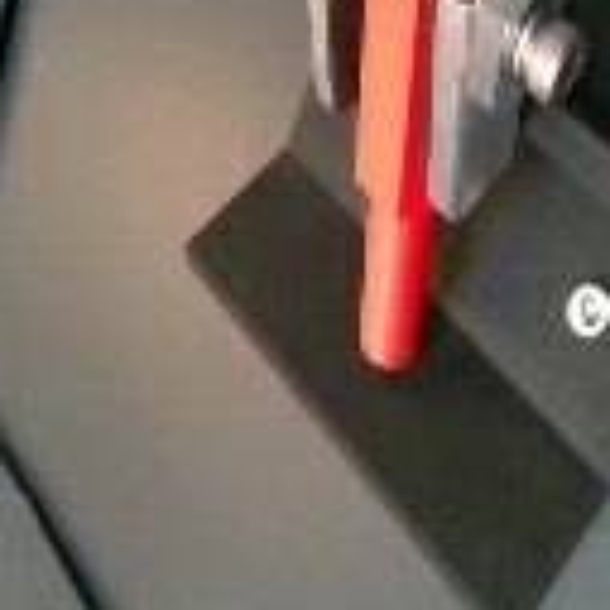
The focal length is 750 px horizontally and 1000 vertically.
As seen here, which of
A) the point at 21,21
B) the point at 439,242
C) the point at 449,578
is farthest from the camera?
the point at 21,21

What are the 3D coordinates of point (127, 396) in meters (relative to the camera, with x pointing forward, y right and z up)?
(0.301, -0.069, -0.026)

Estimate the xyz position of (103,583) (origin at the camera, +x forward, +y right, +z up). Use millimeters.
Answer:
(321, -83, -87)

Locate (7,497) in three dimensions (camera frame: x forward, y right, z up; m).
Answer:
(0.342, -0.130, -0.063)

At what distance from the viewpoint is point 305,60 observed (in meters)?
0.233

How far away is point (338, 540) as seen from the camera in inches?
9.57

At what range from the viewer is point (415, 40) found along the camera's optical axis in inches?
5.10

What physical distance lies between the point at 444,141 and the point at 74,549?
25.7 centimetres

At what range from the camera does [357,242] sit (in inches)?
8.49

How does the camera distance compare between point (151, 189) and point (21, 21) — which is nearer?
point (151, 189)

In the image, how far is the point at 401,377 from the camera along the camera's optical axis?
0.196 meters

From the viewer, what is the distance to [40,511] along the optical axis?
345 millimetres

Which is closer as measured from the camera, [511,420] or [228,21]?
[511,420]

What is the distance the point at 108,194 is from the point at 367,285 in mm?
147

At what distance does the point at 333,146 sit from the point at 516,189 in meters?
0.058

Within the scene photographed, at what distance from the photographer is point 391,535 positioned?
230 millimetres

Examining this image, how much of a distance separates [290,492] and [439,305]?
0.261 ft

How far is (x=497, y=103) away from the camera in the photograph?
11.6cm

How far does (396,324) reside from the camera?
0.184 meters

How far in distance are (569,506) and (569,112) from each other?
0.078 meters

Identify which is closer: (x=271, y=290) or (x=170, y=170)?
(x=271, y=290)

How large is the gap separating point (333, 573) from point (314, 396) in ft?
0.228

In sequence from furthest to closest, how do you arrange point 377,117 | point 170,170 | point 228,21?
point 170,170 → point 228,21 → point 377,117
